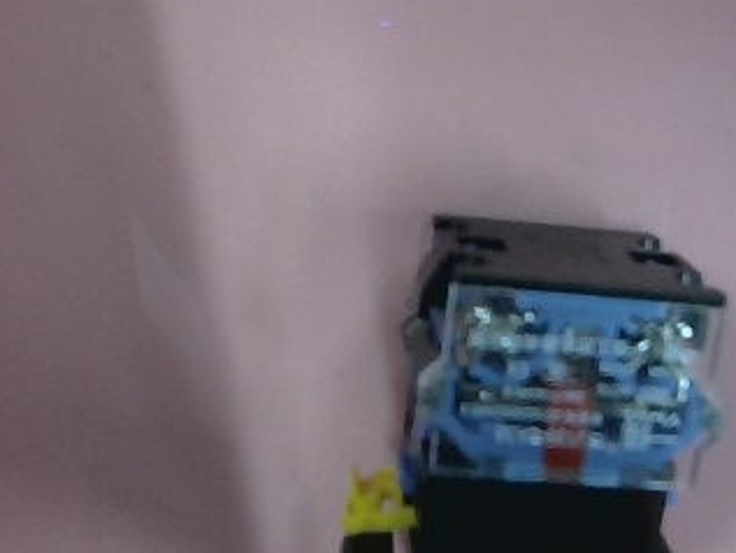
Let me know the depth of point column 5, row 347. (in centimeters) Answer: Approximately 15.2 centimeters
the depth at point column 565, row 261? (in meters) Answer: Approximately 0.134 meters
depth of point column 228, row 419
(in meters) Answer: Approximately 0.158 meters
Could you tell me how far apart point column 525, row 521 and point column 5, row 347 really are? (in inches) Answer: Approximately 2.9 inches
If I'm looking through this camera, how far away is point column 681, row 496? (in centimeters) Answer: Approximately 16.6 centimeters
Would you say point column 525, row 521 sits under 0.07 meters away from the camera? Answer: No
